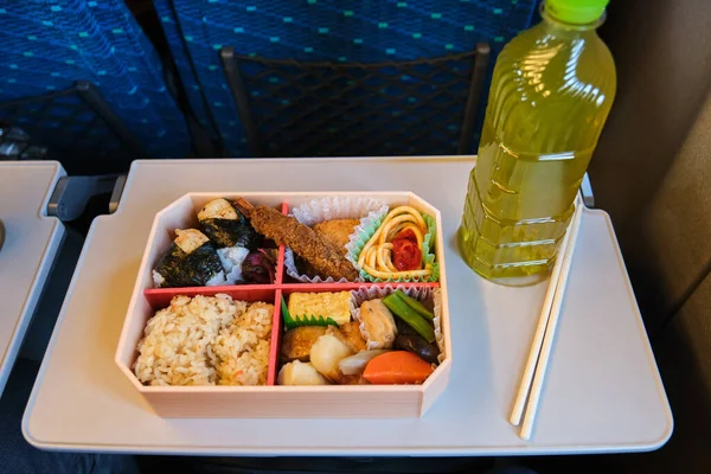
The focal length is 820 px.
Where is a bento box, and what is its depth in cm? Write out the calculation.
Location: (264, 311)
Opposite edges: (125, 322), (447, 299)
Size in pixels = sqrt((447 - 125)**2 + (322 - 299)**2) = 323 px
True size ~ 21.1 cm
Distance from the camera = focal length * true size / size in pixels = 820 * 21.1 / 323 = 53.6 cm
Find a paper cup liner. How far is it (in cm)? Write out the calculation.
Location: (331, 213)
Opposite edges: (286, 267), (370, 198)
Size in pixels = sqrt((370 - 286)**2 + (267 - 198)**2) = 109 px
True size ~ 7.8 cm
Distance from the camera = focal length * true size / size in pixels = 820 * 7.8 / 109 = 58.7 cm
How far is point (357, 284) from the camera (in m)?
0.546
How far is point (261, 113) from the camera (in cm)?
79.7
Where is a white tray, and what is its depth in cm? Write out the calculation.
Location: (482, 338)
Opposite edges: (61, 324), (648, 352)
Size in pixels = sqrt((648 - 61)**2 + (352 - 324)**2) = 588 px
True size ~ 38.7 cm
Distance from the camera = focal length * true size / size in pixels = 820 * 38.7 / 588 = 54.0 cm
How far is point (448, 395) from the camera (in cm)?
52.5
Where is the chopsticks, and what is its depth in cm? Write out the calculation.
Location: (545, 332)
Opposite edges: (521, 439), (578, 199)
Size in pixels = sqrt((578 - 521)**2 + (439 - 199)**2) = 247 px
True size ~ 16.3 cm
Distance from the camera = focal length * true size / size in pixels = 820 * 16.3 / 247 = 54.1 cm
